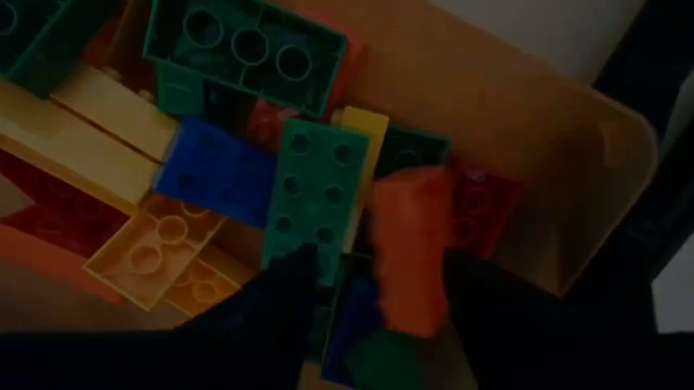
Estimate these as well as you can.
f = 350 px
Measured from the fingertips, the small blue block seen at (218, 171) is 7.7 cm away.
